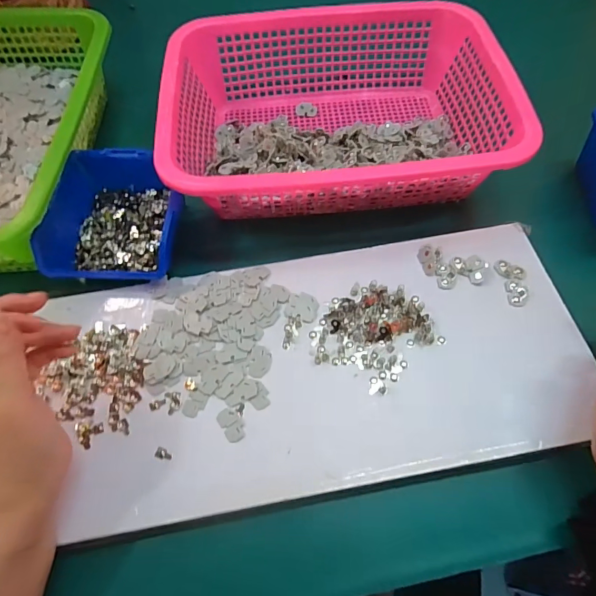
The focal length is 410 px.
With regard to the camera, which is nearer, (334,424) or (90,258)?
(334,424)

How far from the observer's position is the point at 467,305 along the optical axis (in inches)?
14.27

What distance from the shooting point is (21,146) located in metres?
0.48

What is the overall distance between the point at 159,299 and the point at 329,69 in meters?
0.36

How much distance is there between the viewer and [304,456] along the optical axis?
307 millimetres

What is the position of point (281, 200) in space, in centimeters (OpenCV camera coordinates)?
(-1.6, -9.4, 39.9)

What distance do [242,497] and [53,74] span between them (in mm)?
540

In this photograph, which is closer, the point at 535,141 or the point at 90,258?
the point at 535,141

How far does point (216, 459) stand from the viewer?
308 millimetres

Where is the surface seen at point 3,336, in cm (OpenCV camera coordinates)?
(-17.1, 2.2, 23.7)

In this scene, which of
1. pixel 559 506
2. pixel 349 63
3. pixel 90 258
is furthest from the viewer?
pixel 349 63

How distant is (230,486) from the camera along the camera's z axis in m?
0.30

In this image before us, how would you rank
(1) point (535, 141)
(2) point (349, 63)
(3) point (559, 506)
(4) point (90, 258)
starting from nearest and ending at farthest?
1. (3) point (559, 506)
2. (1) point (535, 141)
3. (4) point (90, 258)
4. (2) point (349, 63)

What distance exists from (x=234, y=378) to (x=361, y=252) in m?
0.17

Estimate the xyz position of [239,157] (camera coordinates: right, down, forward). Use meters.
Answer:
(-0.065, -0.155, 0.452)

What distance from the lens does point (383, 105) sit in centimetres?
52.8

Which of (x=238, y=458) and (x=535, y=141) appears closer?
(x=238, y=458)

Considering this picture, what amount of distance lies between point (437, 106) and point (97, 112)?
41.3cm

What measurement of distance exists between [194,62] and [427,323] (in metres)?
0.39

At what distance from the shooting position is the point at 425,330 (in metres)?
0.35

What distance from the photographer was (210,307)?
36.7 cm

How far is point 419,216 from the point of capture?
471 millimetres

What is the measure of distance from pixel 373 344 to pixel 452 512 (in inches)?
5.55
